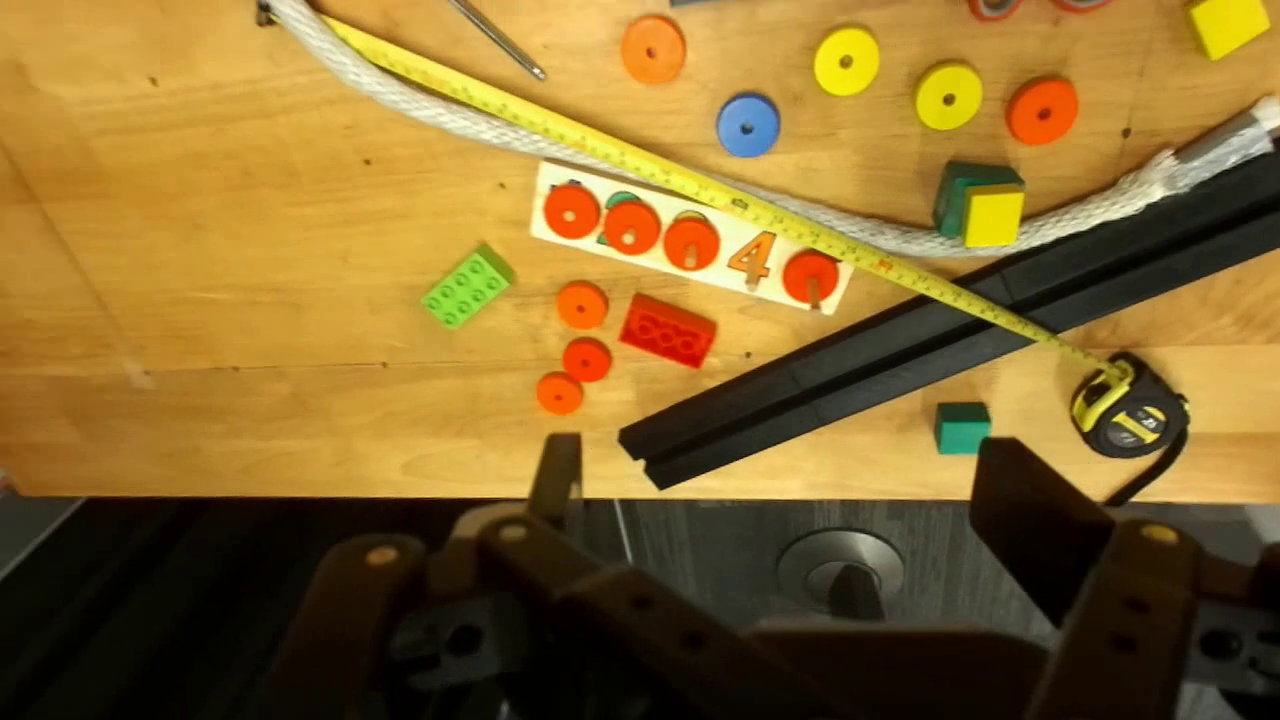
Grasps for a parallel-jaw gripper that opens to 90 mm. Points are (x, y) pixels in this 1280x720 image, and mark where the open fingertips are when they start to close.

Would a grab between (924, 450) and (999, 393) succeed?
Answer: Yes

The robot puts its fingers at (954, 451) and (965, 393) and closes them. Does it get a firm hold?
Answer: Yes

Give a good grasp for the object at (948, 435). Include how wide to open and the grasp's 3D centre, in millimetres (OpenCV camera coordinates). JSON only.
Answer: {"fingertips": [[918, 434], [1002, 411]], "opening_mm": 61, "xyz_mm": [241, 45, 557]}

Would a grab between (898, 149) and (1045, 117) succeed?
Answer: No

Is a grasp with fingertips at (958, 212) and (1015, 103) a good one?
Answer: No

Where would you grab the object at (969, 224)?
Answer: [[951, 247], [1002, 143]]

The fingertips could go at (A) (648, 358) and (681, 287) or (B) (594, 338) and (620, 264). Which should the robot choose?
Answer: A

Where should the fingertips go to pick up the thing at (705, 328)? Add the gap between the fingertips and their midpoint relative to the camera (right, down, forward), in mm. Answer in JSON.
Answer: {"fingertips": [[620, 297], [718, 350]], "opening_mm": 84, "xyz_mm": [20, -29, 539]}

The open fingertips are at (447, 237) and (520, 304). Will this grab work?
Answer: Yes

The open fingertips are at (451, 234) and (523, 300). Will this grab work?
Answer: Yes

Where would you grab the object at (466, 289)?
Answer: [[443, 257], [496, 308]]

